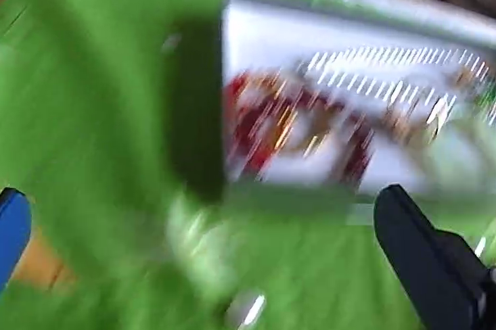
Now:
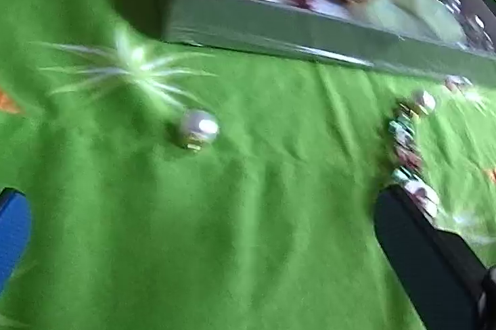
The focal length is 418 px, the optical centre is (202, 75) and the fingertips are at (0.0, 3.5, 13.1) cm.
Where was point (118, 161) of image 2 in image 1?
out of view
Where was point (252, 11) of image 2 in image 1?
[302, 191]
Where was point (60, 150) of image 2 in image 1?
[115, 327]
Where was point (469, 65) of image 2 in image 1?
out of view
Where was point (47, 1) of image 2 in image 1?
[103, 161]
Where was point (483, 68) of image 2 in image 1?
out of view
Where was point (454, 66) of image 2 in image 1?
out of view
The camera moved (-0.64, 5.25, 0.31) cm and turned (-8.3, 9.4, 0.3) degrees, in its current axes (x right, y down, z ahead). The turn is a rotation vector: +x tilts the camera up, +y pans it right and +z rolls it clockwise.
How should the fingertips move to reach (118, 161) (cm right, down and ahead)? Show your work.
In image 1: out of view, so can't triangulate
Depth by eye ≈ 14.5 cm
Right of the camera = (x - centre x) × depth / focal length = (118 - 202) × 14.5 / 418 = -2.9 cm
Down from the camera = (y - centre y) × depth / focal length = (161 - 75) × 14.5 / 418 = 3.0 cm
Offset = (right, down, depth) - fingertips = (-2.9, 3.0, 14.5) - (0.0, 3.5, 13.1) = (-2.9, -0.5, 1.4) cm
Between the fingers? no
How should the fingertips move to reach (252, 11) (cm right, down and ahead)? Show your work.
In image 1: (302, 191)
Lens distortion: small
Without the rotation = (302, 191) rotated by (8.3, -9.4, -0.3) degrees = (230, 125)
Disparity in y = 125 - 11 = 114 px
Pixels from centre = 125 - 75 = 50 px
Depth = (focal length × move down - pixels from centre × move ahead) / disparity = (418 × 5.25 - 50 × 0.31) / 114 = (2194.5 - 15.5) / 114 = 2179 / 114 = 19.1 cm
Right of the camera = (x - centre x) × depth / focal length = (252 - 202) × 19.1 / 418 = 2.3 cm
Down from the camera = (y - centre y) × depth / focal length = (11 - 75) × 19.1 / 418 = -2.9 cm
Offset = (right, down, depth) - fingertips = (2.3, -2.9, 19.1) - (0.0, 3.5, 13.1) = (2.3, -6.4, 6.0) cm
Between the fingers? no
